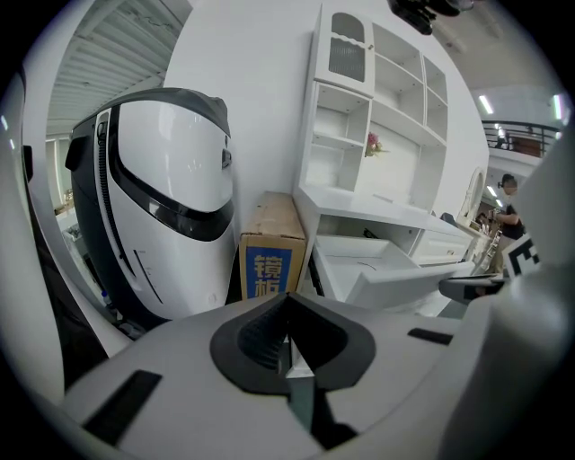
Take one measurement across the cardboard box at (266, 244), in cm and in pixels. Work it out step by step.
True span ≈ 14.6 cm
Edges: (240, 246), (304, 243)
Span in the image = sqrt((304 - 240)^2 + (246 - 243)^2) = 64 px
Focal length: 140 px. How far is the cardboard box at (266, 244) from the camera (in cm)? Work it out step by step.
Depth = focal length * true span / span in the image = 140 * 14.6 / 64 = 31.9 cm
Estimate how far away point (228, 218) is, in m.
0.56
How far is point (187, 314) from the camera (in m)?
0.41
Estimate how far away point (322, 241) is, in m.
0.43
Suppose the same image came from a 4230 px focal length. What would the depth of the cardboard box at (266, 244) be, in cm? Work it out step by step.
Depth = focal length * true span / span in the image = 4230 * 14.6 / 64 = 965.0 cm
